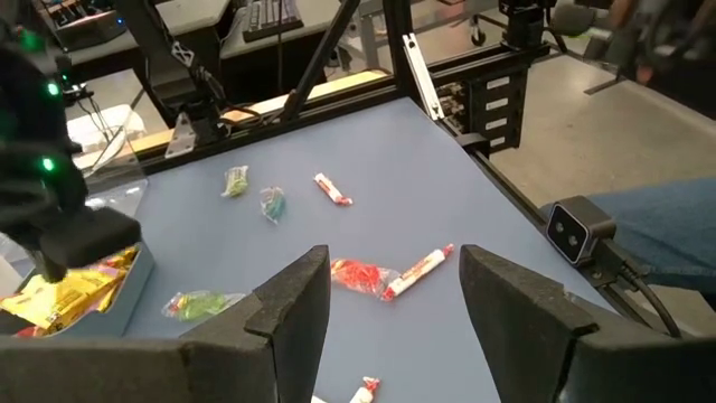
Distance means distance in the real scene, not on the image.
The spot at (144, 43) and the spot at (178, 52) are 44 millimeters apart.
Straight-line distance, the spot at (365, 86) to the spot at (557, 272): 487 millimeters.
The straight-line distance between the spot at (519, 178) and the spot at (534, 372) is 1764 millimeters.
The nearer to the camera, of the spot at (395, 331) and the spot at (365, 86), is the spot at (395, 331).
